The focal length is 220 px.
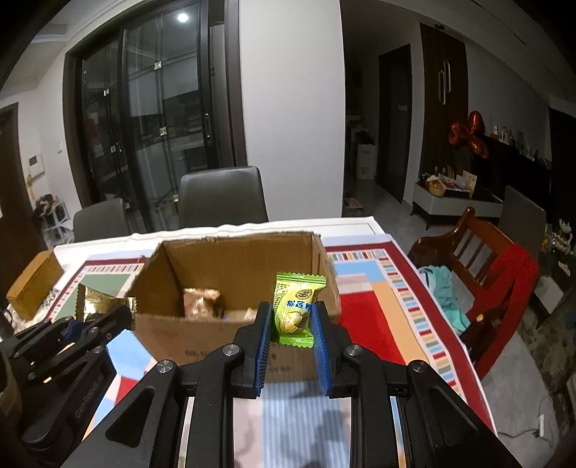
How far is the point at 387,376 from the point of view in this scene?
0.203 ft

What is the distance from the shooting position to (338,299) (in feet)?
0.649

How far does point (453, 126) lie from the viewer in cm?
162.3

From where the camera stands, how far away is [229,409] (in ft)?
0.161

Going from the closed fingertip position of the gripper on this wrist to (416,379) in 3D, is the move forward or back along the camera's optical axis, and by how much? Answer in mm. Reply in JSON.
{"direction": "back", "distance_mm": 74}

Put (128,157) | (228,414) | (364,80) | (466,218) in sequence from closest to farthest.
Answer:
(228,414) → (466,218) → (128,157) → (364,80)

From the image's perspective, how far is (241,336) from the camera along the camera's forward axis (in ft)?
0.279

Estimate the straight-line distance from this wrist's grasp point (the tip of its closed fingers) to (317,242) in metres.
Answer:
0.167

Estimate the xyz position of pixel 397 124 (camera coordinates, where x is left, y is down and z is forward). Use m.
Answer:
(-1.414, -1.646, 2.388)

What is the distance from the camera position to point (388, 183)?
9.697 feet

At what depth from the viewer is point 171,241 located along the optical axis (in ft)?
0.981

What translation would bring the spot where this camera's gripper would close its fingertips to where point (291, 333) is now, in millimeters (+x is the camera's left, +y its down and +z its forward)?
(1, 11, -13)

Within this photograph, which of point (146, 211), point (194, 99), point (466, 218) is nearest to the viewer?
point (466, 218)

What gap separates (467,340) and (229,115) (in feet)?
4.898

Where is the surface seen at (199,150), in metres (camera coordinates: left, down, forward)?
(0.620, -0.659, 1.304)

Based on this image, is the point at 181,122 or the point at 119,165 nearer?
the point at 181,122

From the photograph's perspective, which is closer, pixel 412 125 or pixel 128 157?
pixel 128 157

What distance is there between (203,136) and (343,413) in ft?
4.977

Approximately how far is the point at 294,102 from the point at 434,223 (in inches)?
74.87

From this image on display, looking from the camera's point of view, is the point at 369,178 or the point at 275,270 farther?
the point at 369,178

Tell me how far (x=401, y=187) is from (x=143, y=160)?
2820 millimetres

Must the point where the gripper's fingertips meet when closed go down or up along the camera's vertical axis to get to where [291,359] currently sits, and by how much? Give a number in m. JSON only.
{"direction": "down", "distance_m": 0.083}

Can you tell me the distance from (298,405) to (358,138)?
3.656 meters

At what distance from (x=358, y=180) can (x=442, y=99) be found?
6.522ft

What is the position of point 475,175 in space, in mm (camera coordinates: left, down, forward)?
(-2120, -838, 1790)

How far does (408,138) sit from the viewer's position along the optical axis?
216.8 cm

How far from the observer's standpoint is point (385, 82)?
7.660 ft
